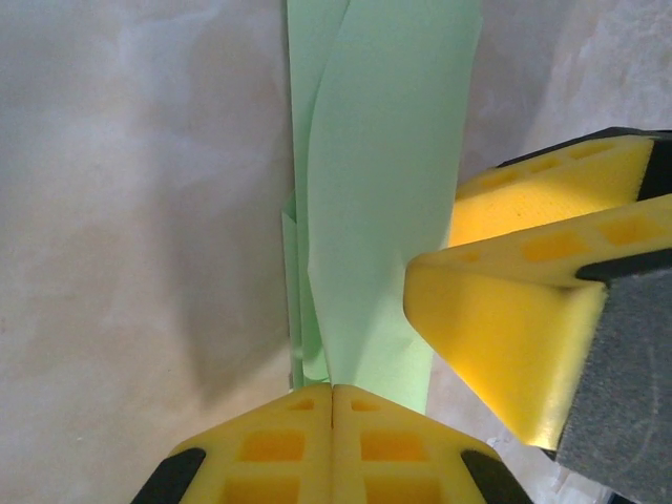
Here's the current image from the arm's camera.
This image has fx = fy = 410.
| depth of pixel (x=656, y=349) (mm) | 59 |
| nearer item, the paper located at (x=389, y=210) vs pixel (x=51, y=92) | pixel (x=51, y=92) |
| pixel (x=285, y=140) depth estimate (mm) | 92 |
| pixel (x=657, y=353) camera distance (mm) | 60 |
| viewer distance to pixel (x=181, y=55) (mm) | 76 |
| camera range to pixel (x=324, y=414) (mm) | 77 |
